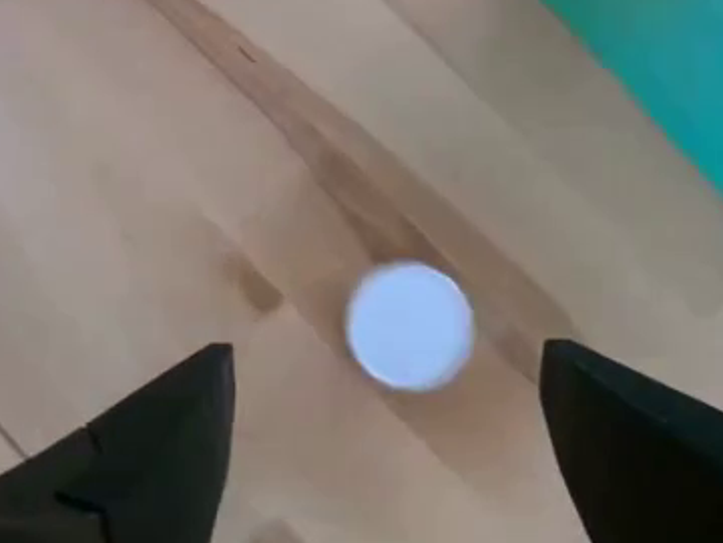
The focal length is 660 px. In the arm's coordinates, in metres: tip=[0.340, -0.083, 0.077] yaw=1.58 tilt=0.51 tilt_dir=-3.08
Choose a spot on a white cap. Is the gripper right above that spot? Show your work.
White cap: pixel (410, 318)
Going straight down, the gripper lands at: (396, 372)
Offset right in the picture ≈ 0.003 m
Offset up in the picture ≈ 0.011 m
Picture right, in the arm's axes = (cos(yaw), sin(yaw)) = (cos(1.58), sin(1.58)) = (-0.009, 1.000)
Picture up, in the arm's axes = (-sin(yaw), cos(yaw)) = (-1.000, -0.009)
Move = offset right * picture right + offset up * picture up = 0.003 * (-0.009, 1.000) + 0.011 * (-1.000, -0.009) = (-0.011, 0.003) m
New position = tip + move = (0.340, -0.083) + (-0.011, 0.003) = (0.329, -0.080) m
Length of the move = sqrt((-0.011)^2 + 0.003^2) = 0.011 m
Lined up (within 0.02 m)? 0.011 < 0.02, so yes
